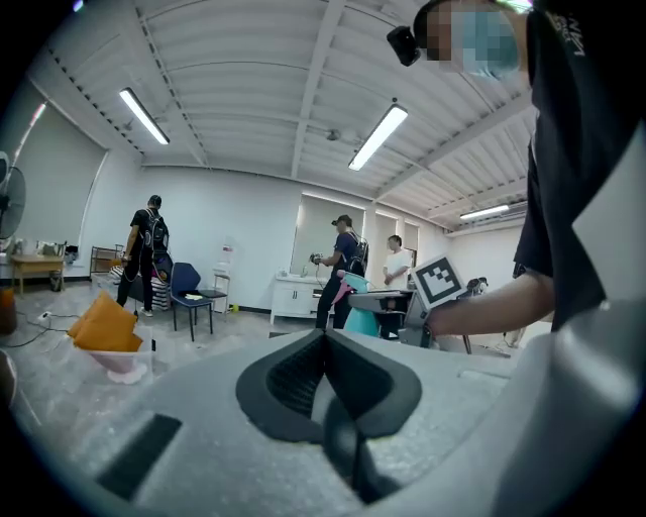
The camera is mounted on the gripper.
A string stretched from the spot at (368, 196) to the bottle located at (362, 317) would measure 11.5 feet.
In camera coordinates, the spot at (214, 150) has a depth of 7.3 feet.
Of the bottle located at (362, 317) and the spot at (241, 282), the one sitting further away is the spot at (241, 282).
